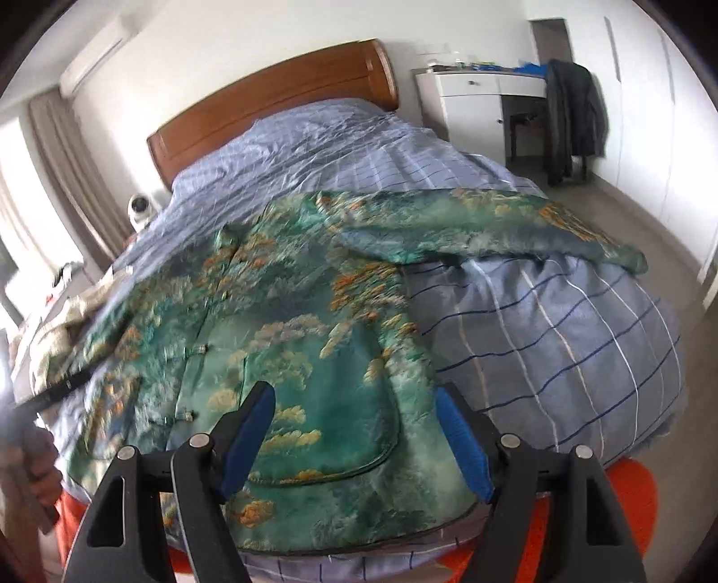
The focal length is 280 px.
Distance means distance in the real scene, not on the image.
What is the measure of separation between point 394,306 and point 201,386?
23.1cm

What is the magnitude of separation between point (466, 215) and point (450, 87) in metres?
1.472

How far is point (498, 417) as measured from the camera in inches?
6.94

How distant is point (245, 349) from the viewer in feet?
0.935

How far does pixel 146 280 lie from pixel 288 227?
14.91 inches

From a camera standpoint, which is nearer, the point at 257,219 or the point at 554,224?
the point at 554,224

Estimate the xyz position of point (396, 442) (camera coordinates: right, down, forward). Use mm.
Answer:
(29, 90, 172)

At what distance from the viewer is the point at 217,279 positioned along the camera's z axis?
0.439 meters

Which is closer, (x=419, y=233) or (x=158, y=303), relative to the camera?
(x=419, y=233)

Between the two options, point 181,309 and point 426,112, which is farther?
point 426,112

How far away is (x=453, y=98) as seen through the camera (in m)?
1.185

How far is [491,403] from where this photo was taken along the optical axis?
0.613 feet

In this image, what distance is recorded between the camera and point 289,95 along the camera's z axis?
4.379 ft

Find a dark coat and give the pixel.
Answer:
(575, 121)

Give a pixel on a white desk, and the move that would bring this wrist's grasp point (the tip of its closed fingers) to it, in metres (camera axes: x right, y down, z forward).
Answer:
(476, 99), offset (0.735, -1.328, 1.045)

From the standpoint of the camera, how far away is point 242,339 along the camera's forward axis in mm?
298

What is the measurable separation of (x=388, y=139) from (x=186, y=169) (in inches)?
54.68

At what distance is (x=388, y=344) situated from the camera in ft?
0.774

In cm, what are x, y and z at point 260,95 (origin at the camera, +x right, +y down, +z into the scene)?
(-62.4, -141.7, 130.1)
